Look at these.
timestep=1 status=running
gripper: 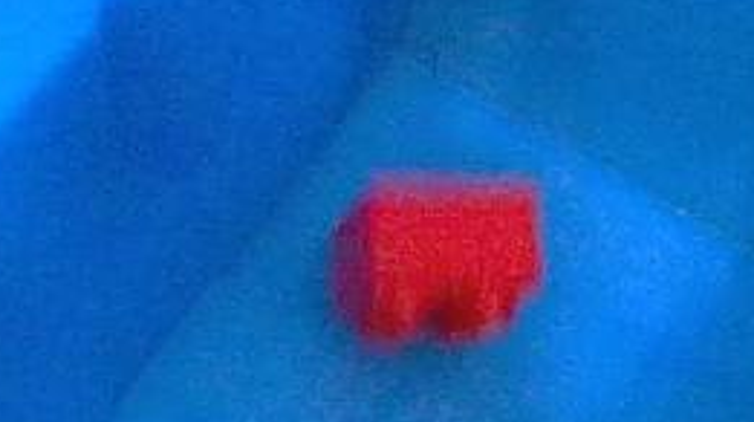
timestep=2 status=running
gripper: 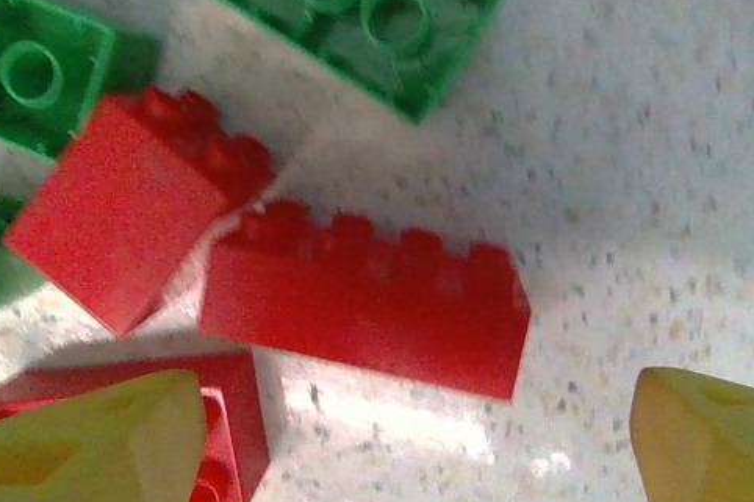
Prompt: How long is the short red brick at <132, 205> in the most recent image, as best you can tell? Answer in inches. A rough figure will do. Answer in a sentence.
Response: I'd put the short red brick at <132, 205> in the most recent image at 2in.

